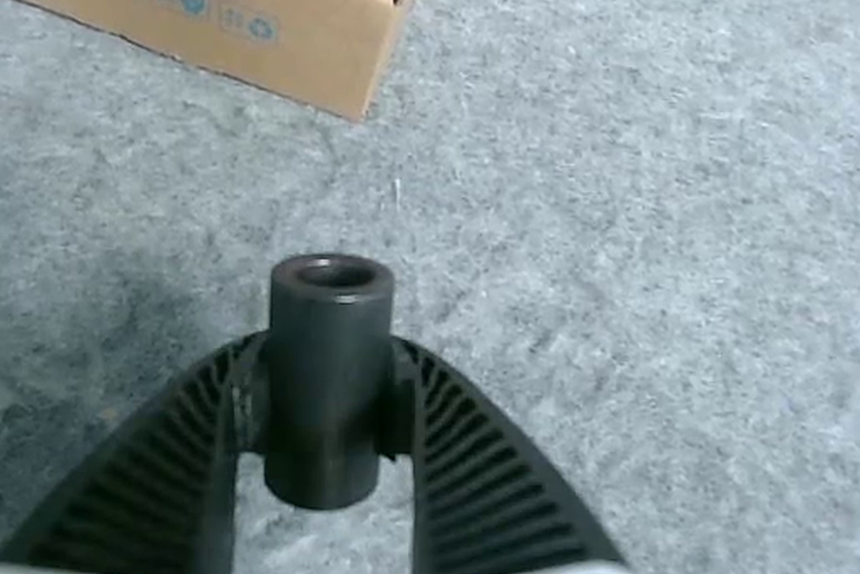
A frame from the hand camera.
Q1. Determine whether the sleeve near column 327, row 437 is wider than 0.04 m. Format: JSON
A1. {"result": false}

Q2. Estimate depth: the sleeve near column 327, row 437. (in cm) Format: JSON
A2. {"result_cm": 11.5}

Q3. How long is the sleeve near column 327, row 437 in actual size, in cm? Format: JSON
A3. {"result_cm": 4.0}

